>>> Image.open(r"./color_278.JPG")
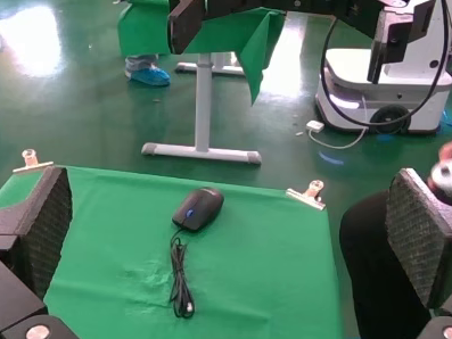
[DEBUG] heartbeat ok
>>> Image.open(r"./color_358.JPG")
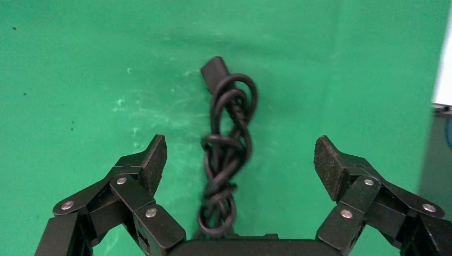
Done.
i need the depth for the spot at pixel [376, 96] Approximately 22.9 cm.
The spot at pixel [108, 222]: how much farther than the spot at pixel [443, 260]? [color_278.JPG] The spot at pixel [108, 222] is 69.4 cm farther back.
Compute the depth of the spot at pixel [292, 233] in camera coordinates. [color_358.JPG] 24.2 cm or so.
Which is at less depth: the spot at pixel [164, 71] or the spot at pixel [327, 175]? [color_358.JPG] Going with the spot at pixel [327, 175].
